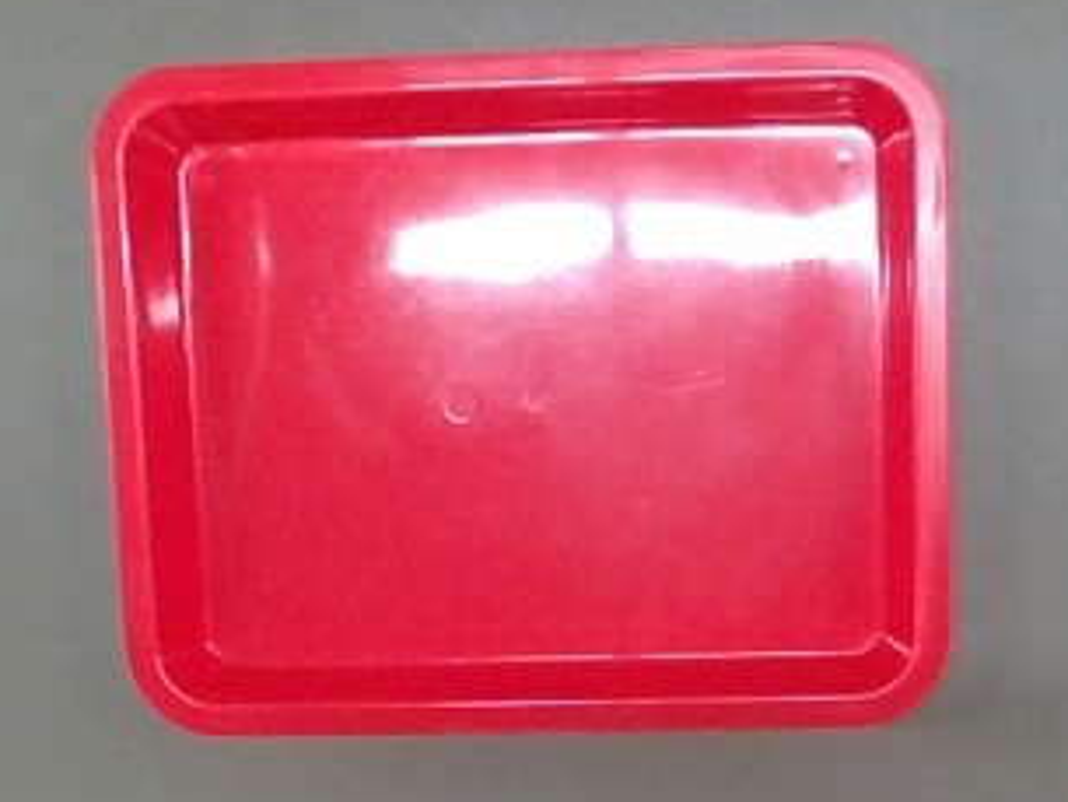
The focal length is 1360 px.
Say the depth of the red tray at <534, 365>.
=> Seen from the camera, the red tray at <534, 365> lies at a depth of 55.5cm.
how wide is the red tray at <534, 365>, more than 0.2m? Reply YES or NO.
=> YES.
